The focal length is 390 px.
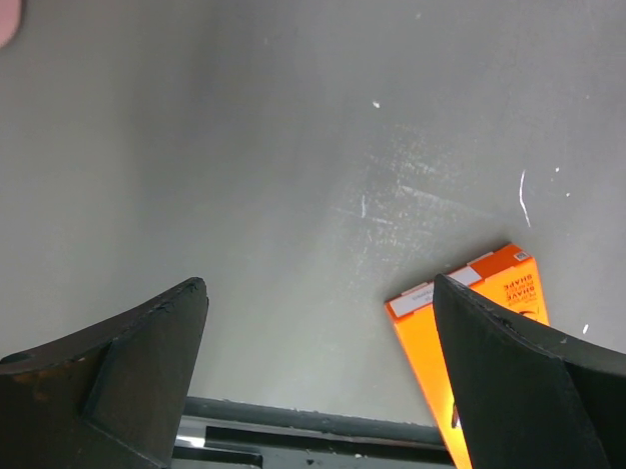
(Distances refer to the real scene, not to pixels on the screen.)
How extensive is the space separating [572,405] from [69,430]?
3.46 inches

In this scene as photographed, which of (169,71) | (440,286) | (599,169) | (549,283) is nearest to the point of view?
(440,286)

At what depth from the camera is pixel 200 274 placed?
245mm

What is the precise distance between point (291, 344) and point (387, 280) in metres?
0.080

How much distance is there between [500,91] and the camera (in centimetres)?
22.6

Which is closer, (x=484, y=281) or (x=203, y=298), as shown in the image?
(x=203, y=298)

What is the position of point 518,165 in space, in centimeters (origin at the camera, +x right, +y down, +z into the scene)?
(13.0, -4.4, 24.6)

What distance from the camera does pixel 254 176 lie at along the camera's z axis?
226 millimetres

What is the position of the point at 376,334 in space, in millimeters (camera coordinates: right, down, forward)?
(45, 72, 281)

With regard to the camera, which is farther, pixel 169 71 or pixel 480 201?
pixel 480 201

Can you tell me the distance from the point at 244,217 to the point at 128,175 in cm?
6.8

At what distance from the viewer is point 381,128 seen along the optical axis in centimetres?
22.5

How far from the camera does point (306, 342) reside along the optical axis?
0.903 feet

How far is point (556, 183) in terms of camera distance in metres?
0.254

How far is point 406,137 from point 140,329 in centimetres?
18.4

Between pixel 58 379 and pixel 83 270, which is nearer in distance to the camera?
pixel 58 379

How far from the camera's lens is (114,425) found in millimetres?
84

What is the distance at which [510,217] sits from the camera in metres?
0.259

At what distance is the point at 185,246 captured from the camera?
0.237 meters

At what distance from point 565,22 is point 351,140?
136 mm

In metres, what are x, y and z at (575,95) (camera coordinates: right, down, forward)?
(0.159, -0.084, 0.233)

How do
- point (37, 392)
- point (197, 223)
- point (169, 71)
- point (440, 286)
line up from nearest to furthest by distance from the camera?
point (37, 392), point (440, 286), point (169, 71), point (197, 223)

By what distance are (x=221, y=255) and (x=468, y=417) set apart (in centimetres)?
16.9
